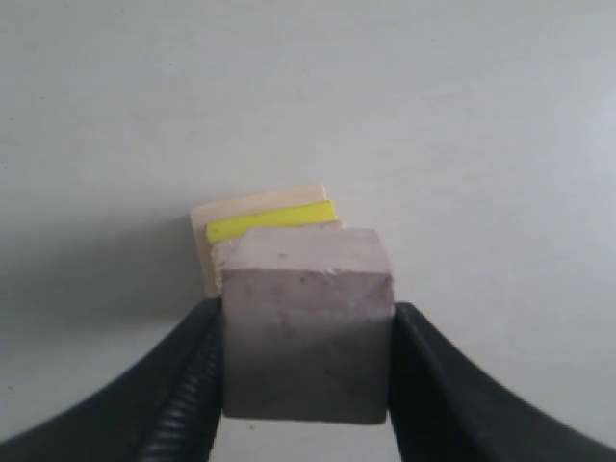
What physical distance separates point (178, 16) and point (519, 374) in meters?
0.381

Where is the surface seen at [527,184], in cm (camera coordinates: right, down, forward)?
(17.9, -2.1, 38.6)

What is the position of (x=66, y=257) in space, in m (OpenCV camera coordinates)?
(-0.170, 0.034, 0.339)

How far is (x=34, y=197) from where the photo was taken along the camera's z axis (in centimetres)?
33.8

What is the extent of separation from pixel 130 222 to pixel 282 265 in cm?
26.8

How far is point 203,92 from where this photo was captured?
1.167 ft

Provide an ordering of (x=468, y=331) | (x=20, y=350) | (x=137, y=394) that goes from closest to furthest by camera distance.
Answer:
(x=137, y=394), (x=20, y=350), (x=468, y=331)

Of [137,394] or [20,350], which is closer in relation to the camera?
[137,394]

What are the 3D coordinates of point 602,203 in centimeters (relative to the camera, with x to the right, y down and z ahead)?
(24.3, -0.5, 39.4)

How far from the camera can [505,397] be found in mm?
76

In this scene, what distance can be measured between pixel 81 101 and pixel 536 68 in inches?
13.99

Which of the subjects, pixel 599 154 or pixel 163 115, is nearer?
pixel 163 115

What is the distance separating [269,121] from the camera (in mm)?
361

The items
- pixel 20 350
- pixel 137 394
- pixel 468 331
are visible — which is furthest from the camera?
pixel 468 331

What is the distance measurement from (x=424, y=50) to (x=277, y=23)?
118mm

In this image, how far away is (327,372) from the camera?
0.271 ft

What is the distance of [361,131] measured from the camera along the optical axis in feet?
1.213

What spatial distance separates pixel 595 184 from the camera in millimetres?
394

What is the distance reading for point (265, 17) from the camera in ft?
1.197

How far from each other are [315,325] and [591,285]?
0.367 m

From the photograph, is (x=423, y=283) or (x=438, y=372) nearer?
(x=438, y=372)

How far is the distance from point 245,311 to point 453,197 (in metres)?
0.303

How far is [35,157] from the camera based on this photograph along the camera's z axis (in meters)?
0.339
